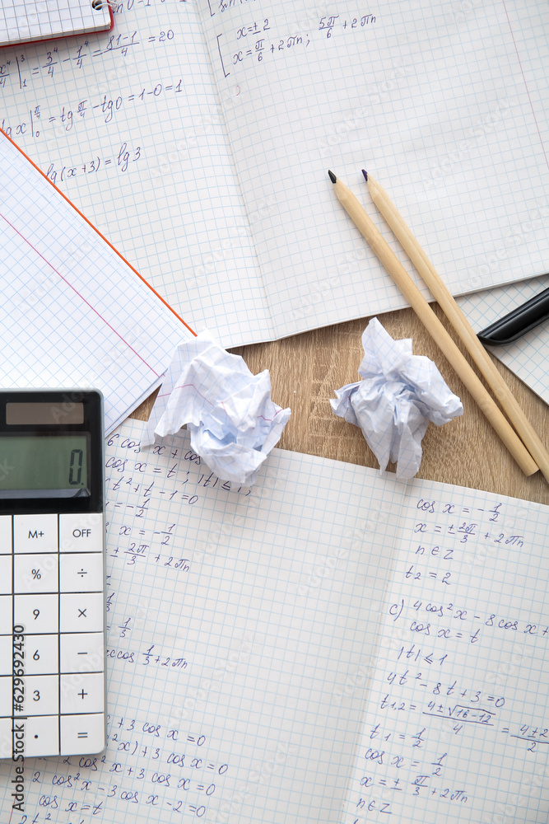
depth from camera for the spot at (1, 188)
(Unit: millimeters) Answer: 362 mm
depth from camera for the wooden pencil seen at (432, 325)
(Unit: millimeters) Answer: 368 mm
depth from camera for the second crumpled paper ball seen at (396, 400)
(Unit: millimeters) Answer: 358 mm
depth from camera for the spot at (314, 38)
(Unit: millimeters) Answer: 372 mm
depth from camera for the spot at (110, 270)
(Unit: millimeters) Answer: 364 mm
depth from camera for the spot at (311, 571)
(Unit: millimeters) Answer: 363 mm
